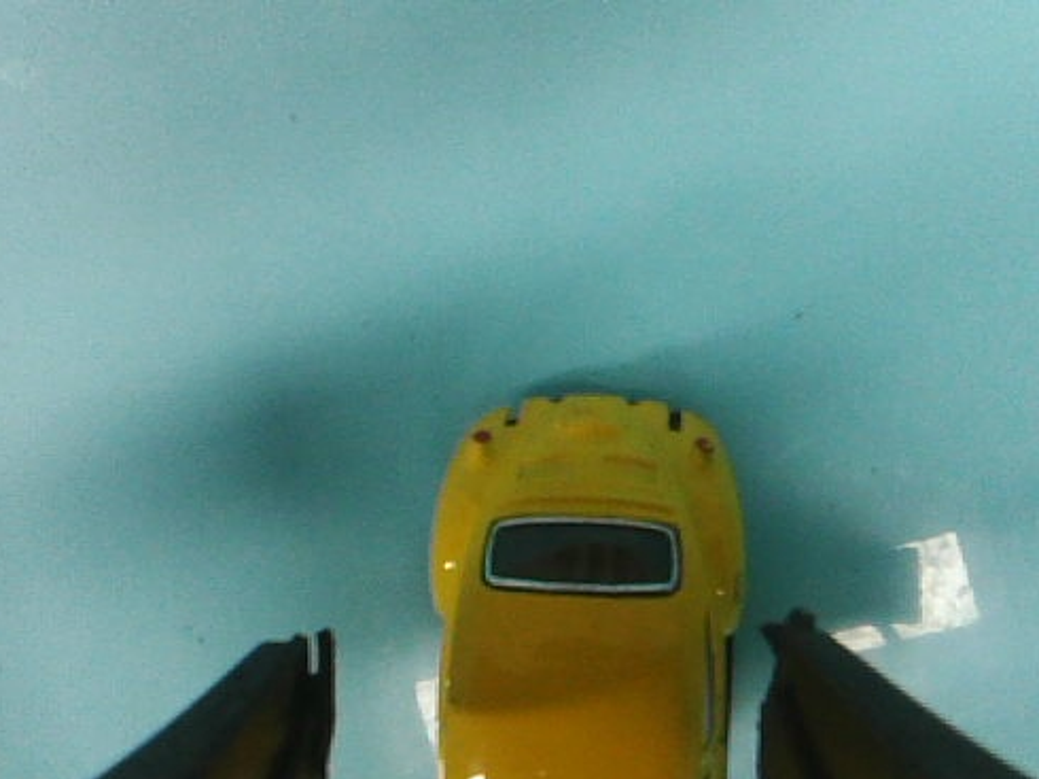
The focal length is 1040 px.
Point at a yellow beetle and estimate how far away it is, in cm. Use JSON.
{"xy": [586, 529], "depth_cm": 13.9}
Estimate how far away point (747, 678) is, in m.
0.170
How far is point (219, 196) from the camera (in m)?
0.172
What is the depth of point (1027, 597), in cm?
16.6
